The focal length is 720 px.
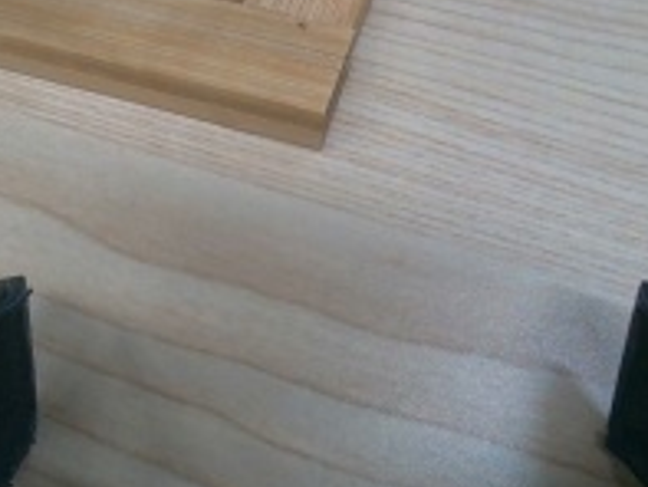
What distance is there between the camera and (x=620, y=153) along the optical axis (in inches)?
5.07

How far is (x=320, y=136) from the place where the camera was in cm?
12.1

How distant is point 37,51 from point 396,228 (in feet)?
0.224

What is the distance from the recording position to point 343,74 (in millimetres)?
126

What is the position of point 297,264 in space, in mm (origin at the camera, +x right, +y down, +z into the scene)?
(-4, 3, 112)

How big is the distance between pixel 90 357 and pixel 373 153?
0.058m

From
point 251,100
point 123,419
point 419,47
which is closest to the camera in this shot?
point 123,419

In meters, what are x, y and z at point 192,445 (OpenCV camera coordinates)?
(-0.018, 0.028, 0.095)

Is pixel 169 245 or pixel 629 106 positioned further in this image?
pixel 629 106

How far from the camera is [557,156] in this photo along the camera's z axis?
127 millimetres

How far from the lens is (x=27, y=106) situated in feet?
0.405

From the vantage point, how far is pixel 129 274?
4.27 inches

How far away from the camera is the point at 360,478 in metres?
0.096

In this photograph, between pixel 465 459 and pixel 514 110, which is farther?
pixel 514 110

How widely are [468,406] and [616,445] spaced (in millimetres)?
20

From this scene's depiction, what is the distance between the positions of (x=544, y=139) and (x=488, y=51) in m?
0.022

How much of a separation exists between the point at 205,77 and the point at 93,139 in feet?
0.073

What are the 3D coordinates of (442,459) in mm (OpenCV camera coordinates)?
(16, 30, 98)

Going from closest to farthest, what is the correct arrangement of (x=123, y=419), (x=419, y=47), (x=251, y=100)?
(x=123, y=419) < (x=251, y=100) < (x=419, y=47)

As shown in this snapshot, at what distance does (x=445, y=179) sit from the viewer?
12.3 cm

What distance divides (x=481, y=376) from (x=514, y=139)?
4.5 cm

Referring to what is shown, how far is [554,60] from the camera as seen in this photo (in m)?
0.139

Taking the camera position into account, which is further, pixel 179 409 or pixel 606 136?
pixel 606 136
